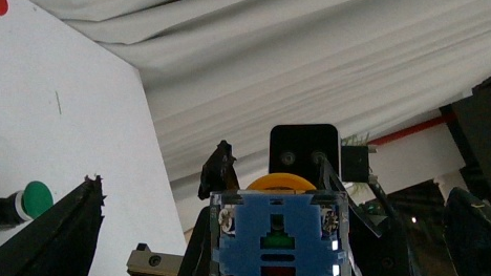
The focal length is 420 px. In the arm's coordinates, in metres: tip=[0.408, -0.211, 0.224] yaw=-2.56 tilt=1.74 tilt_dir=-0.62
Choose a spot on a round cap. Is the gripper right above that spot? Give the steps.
Round cap: pixel (38, 199)
Where the gripper would land: (251, 190)
Gap right in the image ≈ 0.025 m (as if seen from straight overhead; perspective puts the point's pixel left of the landing spot)
Gap up in the image ≈ 0.275 m (as if seen from straight overhead; perspective puts the point's pixel below the landing spot)
Image right, in the arm's axes = (cos(yaw), sin(yaw)) = (cos(-2.56), sin(-2.56)) = (-0.836, -0.549)
Image up, in the arm's axes = (-sin(yaw), cos(yaw)) = (0.549, -0.836)
Move = gap right × image right + gap up × image up = 0.025 × (-0.836, -0.549) + 0.275 × (0.549, -0.836) = (0.130, -0.244) m
New position = tip + move = (0.408, -0.211) + (0.130, -0.244) = (0.538, -0.455) m
Distance to move = √(0.130² + (-0.244)²) = 0.276 m
Lined up (within 0.02 m)? 0.276 ≥ 0.02, so no
